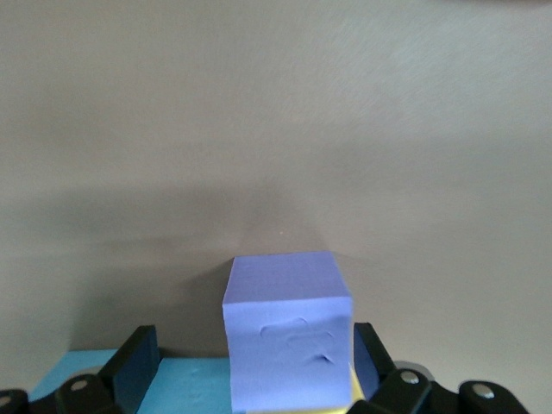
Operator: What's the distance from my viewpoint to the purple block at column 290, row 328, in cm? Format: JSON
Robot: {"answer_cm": 15}
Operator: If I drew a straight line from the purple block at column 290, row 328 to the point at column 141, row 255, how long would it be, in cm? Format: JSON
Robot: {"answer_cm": 11}
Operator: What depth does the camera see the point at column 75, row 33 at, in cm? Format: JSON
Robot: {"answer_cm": 18}
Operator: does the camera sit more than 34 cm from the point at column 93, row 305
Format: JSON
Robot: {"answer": false}
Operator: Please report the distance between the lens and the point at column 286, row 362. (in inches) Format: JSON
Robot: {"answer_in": 6}
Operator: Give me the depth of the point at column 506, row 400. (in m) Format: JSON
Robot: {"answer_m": 0.09}
